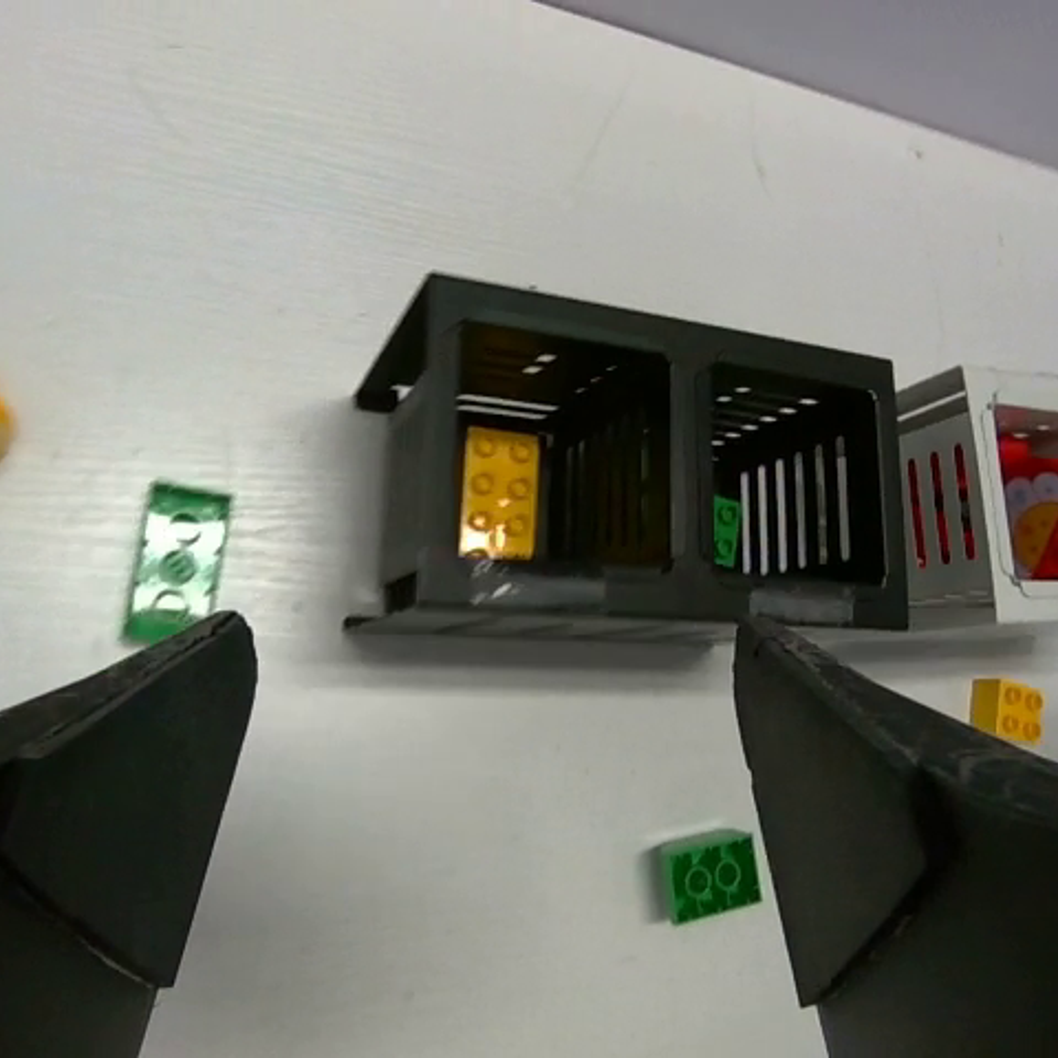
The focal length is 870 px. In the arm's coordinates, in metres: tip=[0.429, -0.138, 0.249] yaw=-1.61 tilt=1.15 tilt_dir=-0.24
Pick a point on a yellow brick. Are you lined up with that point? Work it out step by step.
Yellow brick: pixel (501, 461)
Going straight down, the gripper lands at: (290, 695)
Offset right in the picture ≈ 0.072 m
Offset up in the picture ≈ 0.094 m
Picture right, in the arm's axes = (cos(yaw), sin(yaw)) = (cos(-1.61), sin(-1.61)) = (-0.039, -0.999)
Picture up, in the arm's axes = (-sin(yaw), cos(yaw)) = (0.999, -0.039)
Move = offset right × picture right + offset up × picture up = 0.072 × (-0.039, -0.999) + 0.094 × (0.999, -0.039) = (0.091, -0.076) m
Target = tip + move = (0.429, -0.138) + (0.091, -0.076) = (0.520, -0.214) m
Length of the move = √(0.091² + (-0.076)²) = 0.119 m
Lined up (within 0.02 m)? 0.119 ≥ 0.02, so no
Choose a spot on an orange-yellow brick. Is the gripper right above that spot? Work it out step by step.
Orange-yellow brick: pixel (1006, 706)
Going straight down, the gripper lands at: (290, 695)
Offset right in the picture ≈ 0.385 m
Offset up in the picture ≈ -0.002 m
Picture right, in the arm's axes = (cos(yaw), sin(yaw)) = (cos(-1.61), sin(-1.61)) = (-0.039, -0.999)
Picture up, in the arm's axes = (-sin(yaw), cos(yaw)) = (0.999, -0.039)
Move = offset right × picture right + offset up × picture up = 0.385 × (-0.039, -0.999) + (-0.002) × (0.999, -0.039) = (-0.017, -0.385) m
Target = tip + move = (0.429, -0.138) + (-0.017, -0.385) = (0.412, -0.523) m
Length of the move = √((-0.017)² + (-0.385)²) = 0.385 m
Lined up (within 0.02 m)? 0.385 ≥ 0.02, so no
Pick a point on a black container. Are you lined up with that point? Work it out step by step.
Black container: pixel (657, 417)
Going straight down, the gripper lands at: (290, 695)
Offset right in the picture ≈ 0.102 m
Offset up in the picture ≈ 0.092 m
Picture right, in the arm's axes = (cos(yaw), sin(yaw)) = (cos(-1.61), sin(-1.61)) = (-0.039, -0.999)
Picture up, in the arm's axes = (-sin(yaw), cos(yaw)) = (0.999, -0.039)
Move = offset right × picture right + offset up × picture up = 0.102 × (-0.039, -0.999) + 0.092 × (0.999, -0.039) = (0.088, -0.105) m
Target = tip + move = (0.429, -0.138) + (0.088, -0.105) = (0.517, -0.243) m
Length of the move = √(0.088² + (-0.105)²) = 0.137 m
Lined up (within 0.02 m)? 0.137 ≥ 0.02, so no
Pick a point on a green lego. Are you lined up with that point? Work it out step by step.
Green lego: pixel (188, 519)
Going straight down, the gripper lands at: (290, 695)
Offset right in the picture ≈ -0.046 m
Offset up in the picture ≈ 0.069 m
Picture right, in the arm's axes = (cos(yaw), sin(yaw)) = (cos(-1.61), sin(-1.61)) = (-0.039, -0.999)
Picture up, in the arm's axes = (-sin(yaw), cos(yaw)) = (0.999, -0.039)
Move = offset right × picture right + offset up × picture up = -0.046 × (-0.039, -0.999) + 0.069 × (0.999, -0.039) = (0.071, 0.043) m
Target = tip + move = (0.429, -0.138) + (0.071, 0.043) = (0.500, -0.095) m
Length of the move = √(0.071² + 0.043²) = 0.083 m
Lined up (within 0.02 m)? 0.083 ≥ 0.02, so no
